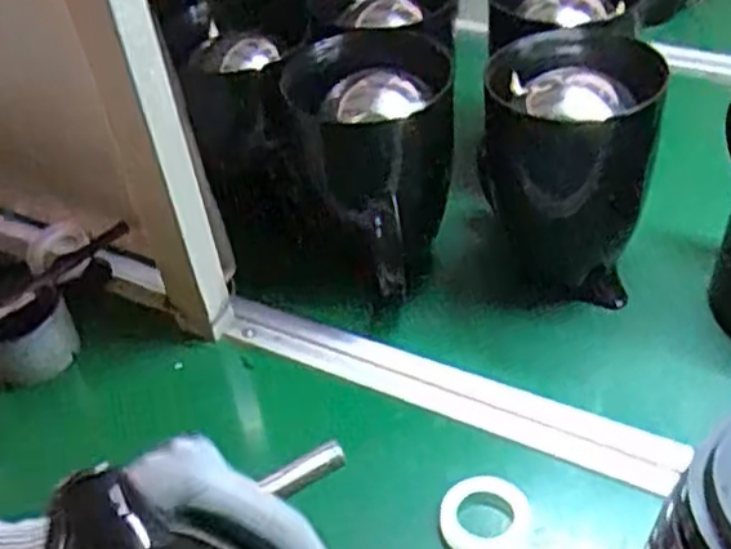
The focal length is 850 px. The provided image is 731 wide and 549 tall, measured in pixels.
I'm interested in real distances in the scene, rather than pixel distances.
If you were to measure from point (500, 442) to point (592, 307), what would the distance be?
0.517 feet

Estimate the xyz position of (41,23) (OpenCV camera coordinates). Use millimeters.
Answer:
(-236, -183, 628)

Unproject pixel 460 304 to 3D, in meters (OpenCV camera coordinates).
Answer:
(0.079, 0.025, 0.702)

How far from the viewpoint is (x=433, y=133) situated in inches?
25.21

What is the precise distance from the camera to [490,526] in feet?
1.83

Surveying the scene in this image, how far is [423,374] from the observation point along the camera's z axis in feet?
2.19

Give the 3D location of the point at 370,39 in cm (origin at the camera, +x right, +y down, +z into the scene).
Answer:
(0.4, -19.5, 71.3)

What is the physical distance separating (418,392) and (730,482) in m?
0.30

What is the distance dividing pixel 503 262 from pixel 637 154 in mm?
135

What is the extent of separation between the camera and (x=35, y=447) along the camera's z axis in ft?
2.34

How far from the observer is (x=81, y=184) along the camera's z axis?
0.81 meters

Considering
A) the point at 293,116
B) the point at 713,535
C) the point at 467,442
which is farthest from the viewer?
the point at 293,116

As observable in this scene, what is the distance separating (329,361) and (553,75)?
0.933 feet

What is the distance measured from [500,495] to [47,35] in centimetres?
46.8

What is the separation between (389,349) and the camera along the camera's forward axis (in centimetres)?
68.0

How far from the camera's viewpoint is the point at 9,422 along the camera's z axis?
0.71 meters

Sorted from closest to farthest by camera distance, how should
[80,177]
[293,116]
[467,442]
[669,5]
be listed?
[467,442], [293,116], [80,177], [669,5]

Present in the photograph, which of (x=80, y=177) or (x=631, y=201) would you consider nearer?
(x=631, y=201)

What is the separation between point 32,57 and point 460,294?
0.39m

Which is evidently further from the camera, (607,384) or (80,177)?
(80,177)

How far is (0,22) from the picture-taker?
26.07 inches

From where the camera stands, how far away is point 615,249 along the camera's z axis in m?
0.68
